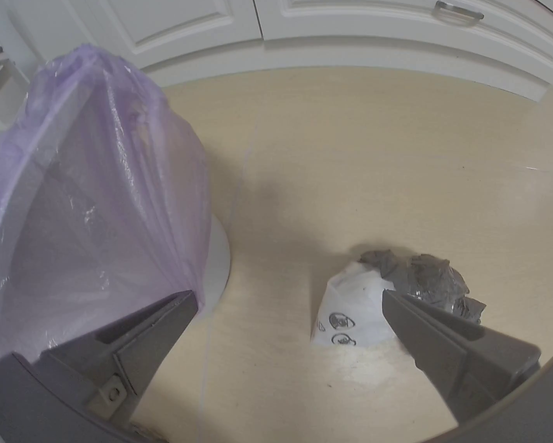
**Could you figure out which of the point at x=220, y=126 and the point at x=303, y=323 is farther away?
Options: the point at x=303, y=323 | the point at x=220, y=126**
the point at x=220, y=126

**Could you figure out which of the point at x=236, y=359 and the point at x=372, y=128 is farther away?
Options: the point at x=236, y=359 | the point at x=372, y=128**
the point at x=372, y=128

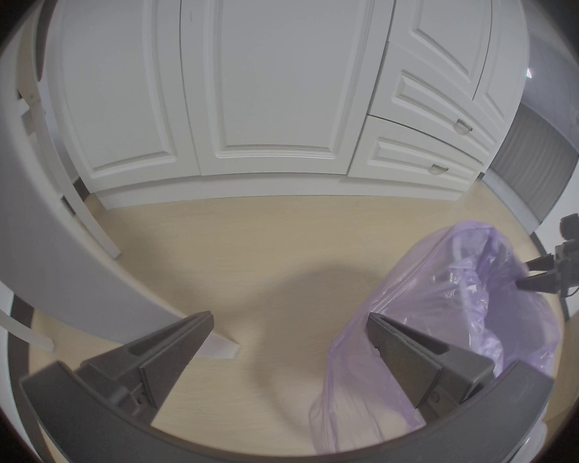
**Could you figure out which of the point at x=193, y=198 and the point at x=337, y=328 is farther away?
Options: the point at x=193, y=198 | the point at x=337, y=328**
the point at x=193, y=198

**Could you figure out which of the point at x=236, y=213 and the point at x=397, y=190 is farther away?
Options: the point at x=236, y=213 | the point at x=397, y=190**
the point at x=397, y=190

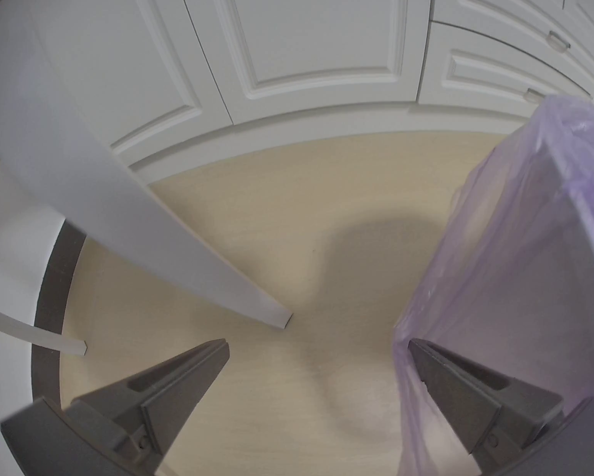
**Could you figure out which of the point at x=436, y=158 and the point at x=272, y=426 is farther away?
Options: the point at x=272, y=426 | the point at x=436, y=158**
the point at x=436, y=158

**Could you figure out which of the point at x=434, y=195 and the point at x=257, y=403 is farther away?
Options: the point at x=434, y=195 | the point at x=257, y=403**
the point at x=434, y=195

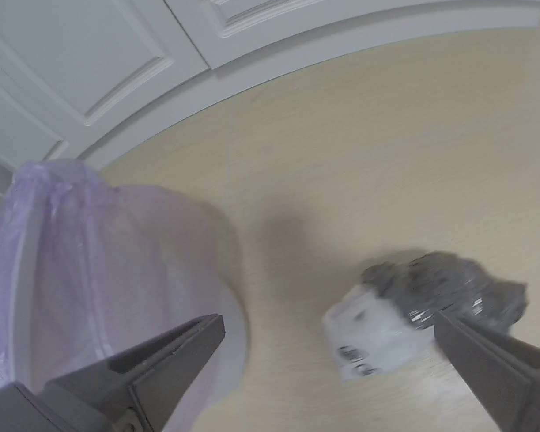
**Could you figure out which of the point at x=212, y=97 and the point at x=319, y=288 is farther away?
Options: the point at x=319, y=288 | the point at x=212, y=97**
the point at x=212, y=97

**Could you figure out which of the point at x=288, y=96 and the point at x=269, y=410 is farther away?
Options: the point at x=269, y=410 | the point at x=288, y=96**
the point at x=288, y=96

